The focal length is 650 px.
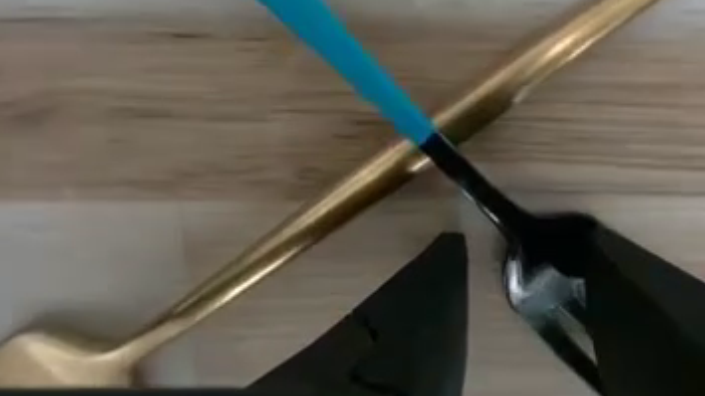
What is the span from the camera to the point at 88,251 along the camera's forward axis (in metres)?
0.103

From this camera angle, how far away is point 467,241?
10.0 cm

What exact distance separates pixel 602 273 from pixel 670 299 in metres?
0.016

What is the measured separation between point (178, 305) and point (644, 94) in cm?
7.8

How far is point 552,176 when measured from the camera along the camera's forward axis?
96mm

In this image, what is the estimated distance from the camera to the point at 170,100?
0.308 feet

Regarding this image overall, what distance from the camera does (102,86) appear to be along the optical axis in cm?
9.3

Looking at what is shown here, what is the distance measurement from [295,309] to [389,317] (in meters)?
0.034

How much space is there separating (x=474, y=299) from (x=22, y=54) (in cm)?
7.3

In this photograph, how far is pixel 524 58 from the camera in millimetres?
89

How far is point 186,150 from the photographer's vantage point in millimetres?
96

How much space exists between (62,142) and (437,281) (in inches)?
2.18

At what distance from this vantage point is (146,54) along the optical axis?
92mm

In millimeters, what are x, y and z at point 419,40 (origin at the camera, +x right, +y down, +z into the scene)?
(10, -22, 89)

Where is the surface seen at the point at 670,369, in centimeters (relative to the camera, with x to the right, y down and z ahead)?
(3.5, 1.9, 6.8)

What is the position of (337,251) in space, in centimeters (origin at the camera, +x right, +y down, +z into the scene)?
(-0.2, 0.8, 10.2)

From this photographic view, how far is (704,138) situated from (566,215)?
0.025 m

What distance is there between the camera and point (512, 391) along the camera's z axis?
111mm
